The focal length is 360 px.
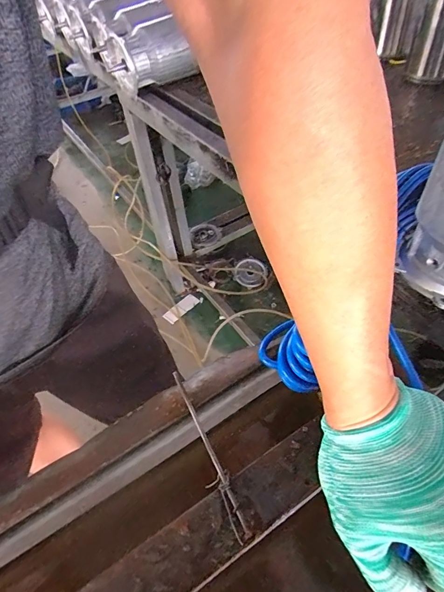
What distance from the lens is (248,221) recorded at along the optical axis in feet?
5.052

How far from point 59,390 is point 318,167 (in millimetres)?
570

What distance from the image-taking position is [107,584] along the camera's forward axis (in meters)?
0.262

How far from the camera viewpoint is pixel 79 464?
0.320 metres

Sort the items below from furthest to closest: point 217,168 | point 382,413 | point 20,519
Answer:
point 217,168
point 20,519
point 382,413

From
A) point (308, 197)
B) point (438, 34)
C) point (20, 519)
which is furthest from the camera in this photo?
point (438, 34)

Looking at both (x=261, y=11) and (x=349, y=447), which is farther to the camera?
(x=349, y=447)

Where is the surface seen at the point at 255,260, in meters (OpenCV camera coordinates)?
(0.148, -0.156, 1.587)

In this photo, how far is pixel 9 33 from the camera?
186 millimetres

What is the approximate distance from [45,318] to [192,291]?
1156 millimetres

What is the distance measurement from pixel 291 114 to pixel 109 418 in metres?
0.578

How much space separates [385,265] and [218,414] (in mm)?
260

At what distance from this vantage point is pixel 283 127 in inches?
5.76

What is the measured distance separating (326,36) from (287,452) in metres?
0.297

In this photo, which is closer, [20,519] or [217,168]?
[20,519]

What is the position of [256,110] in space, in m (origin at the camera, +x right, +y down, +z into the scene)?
(0.014, -0.077, 0.149)

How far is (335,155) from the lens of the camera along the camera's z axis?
0.148 metres

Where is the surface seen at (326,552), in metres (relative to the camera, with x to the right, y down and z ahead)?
(0.114, 0.280, 0.391)

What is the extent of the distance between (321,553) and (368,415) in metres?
0.264

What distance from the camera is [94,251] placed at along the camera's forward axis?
46.6 centimetres

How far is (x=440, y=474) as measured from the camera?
220mm

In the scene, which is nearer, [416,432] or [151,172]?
[416,432]

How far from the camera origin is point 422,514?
21.0cm
